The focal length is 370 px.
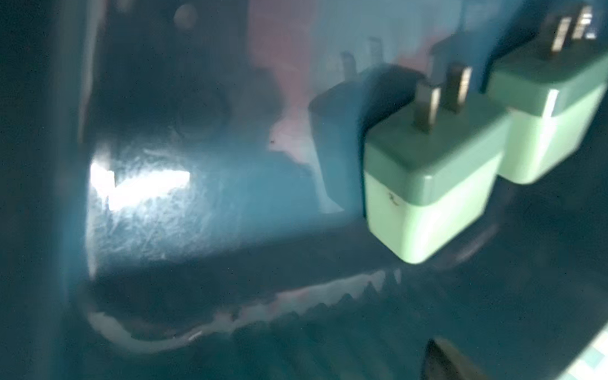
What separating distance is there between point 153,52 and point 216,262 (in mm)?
67

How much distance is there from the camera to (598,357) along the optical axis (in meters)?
0.582

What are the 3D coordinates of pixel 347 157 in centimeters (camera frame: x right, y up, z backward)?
(1.4, 1.1, -13.4)

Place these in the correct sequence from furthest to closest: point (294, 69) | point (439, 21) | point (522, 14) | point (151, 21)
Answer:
point (522, 14) > point (439, 21) > point (294, 69) > point (151, 21)

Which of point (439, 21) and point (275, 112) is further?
point (439, 21)

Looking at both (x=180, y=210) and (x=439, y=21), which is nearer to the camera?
(x=180, y=210)

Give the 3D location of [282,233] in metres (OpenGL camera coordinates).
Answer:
(-0.009, -0.014, -0.132)

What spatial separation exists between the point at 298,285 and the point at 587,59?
0.445 feet

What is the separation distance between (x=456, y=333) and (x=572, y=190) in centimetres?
9.8

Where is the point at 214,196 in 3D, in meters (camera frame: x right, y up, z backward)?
(-0.027, -0.002, -0.108)

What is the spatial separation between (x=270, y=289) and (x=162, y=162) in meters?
0.068

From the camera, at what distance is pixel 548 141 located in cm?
16.4

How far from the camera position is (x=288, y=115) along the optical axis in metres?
0.110

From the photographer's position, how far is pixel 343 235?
0.153 m

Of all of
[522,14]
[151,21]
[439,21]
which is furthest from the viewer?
[522,14]

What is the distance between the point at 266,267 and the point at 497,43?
0.117 meters

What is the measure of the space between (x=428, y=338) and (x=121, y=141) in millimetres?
155

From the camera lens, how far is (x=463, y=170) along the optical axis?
136 millimetres

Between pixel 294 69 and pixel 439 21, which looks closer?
pixel 294 69

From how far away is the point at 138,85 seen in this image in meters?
0.078

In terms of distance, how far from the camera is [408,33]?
12.1 centimetres

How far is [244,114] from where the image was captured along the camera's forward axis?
0.100 m

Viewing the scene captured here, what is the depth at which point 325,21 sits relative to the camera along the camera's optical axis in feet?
0.325
